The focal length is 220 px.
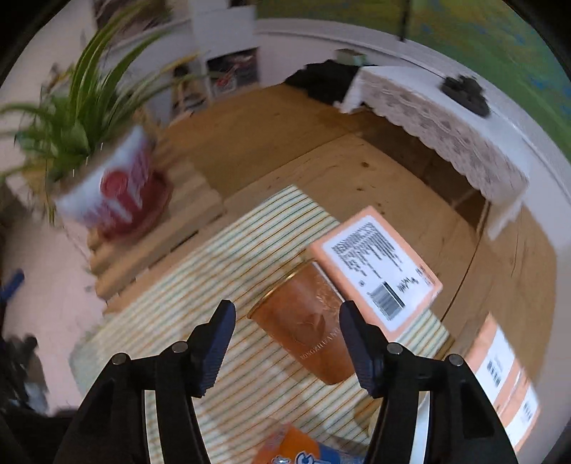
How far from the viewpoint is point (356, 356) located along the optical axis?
83mm

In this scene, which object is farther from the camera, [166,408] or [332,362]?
[332,362]

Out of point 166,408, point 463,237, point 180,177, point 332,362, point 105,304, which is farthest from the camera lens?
point 463,237

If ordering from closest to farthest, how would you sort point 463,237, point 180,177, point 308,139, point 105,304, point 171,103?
point 105,304, point 180,177, point 463,237, point 308,139, point 171,103

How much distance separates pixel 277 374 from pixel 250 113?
1095 millimetres

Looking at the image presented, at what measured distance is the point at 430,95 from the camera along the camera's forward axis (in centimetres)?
49.6

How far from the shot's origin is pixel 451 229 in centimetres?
60.4

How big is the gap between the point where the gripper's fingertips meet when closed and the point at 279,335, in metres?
0.034

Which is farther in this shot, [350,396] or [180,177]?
[180,177]

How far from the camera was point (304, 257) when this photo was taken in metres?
0.232

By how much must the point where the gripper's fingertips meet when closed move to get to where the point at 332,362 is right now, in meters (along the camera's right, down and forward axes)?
(0.032, 0.046, 0.012)

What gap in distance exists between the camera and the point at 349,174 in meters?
0.716

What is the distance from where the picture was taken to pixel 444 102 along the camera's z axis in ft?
1.570

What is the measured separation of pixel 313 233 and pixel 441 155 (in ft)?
2.231

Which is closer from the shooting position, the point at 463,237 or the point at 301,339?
the point at 301,339

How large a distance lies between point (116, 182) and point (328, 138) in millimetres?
823

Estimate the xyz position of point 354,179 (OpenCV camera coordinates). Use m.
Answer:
(0.231, -0.233, 0.702)

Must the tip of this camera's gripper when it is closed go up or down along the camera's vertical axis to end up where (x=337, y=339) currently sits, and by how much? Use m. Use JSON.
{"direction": "down", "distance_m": 0.028}

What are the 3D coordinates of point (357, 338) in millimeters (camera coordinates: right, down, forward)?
(30, 38, 84)

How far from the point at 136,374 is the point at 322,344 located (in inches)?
4.65

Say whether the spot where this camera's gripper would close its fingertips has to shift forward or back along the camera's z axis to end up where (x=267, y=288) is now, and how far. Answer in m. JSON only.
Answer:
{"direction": "forward", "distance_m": 0.088}

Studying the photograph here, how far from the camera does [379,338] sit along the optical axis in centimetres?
7.9

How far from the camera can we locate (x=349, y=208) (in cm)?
64.5

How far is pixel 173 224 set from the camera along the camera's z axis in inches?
11.20

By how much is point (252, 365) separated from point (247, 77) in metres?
2.468

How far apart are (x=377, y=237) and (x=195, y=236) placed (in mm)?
220

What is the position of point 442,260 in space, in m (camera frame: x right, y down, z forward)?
(0.475, 0.037, 0.552)
